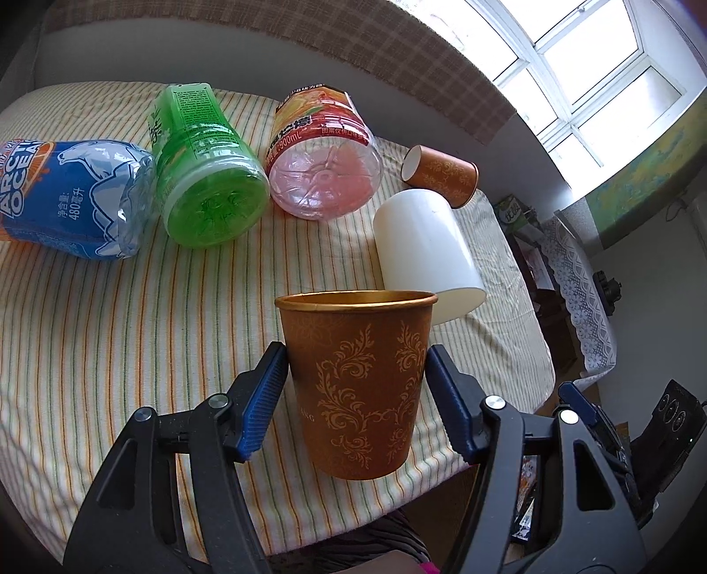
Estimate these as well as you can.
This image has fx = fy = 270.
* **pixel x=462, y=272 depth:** 0.165 m
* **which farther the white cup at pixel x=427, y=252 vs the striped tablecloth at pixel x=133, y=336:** The white cup
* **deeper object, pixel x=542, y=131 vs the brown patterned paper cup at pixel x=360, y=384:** Pixel x=542, y=131
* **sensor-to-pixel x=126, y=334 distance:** 0.104 m
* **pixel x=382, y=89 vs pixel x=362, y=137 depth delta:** 0.223 m
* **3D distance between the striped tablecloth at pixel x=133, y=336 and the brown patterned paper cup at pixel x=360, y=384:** 0.120 m
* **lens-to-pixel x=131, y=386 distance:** 0.095 m
